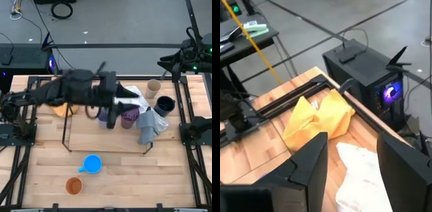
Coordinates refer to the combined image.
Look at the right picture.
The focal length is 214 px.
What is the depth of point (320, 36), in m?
3.411
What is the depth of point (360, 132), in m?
0.677
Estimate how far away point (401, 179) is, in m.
0.079
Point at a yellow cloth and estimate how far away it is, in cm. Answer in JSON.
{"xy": [314, 118], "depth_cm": 67.1}
